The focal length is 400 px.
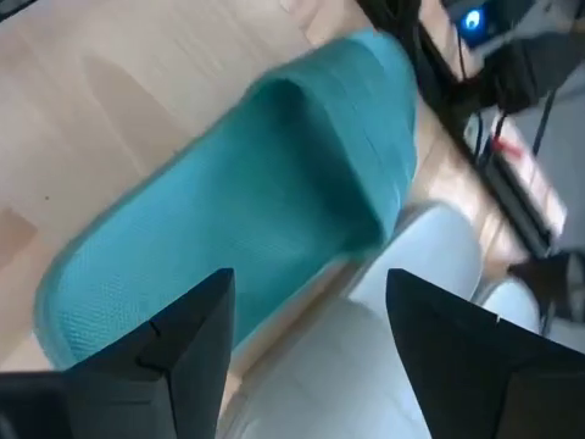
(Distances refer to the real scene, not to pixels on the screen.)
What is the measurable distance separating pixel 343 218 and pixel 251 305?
70 mm

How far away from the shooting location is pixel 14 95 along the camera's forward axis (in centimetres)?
16.1

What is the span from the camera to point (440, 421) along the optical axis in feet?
0.262

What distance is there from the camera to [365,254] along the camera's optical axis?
23.0cm

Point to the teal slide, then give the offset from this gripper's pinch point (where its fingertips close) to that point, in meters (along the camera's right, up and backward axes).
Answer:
(249, 183), offset (-0.029, 0.036, -0.087)

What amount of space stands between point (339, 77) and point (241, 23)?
3.18 inches

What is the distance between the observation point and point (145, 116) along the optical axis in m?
0.194

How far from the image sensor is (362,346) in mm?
185

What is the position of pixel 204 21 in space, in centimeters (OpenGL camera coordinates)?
(-5.0, 11.1, -22.0)

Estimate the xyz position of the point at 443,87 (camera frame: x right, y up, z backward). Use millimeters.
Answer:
(228, 201, -605)

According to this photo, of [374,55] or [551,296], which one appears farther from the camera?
[551,296]

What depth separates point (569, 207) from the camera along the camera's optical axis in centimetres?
314.5

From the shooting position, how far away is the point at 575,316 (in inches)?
22.55

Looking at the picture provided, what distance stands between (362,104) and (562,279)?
1.778 ft

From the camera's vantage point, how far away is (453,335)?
0.239 feet

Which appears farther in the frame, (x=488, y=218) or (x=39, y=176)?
(x=488, y=218)

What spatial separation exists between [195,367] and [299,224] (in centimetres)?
13.8

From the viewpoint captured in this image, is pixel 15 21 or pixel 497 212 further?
pixel 497 212
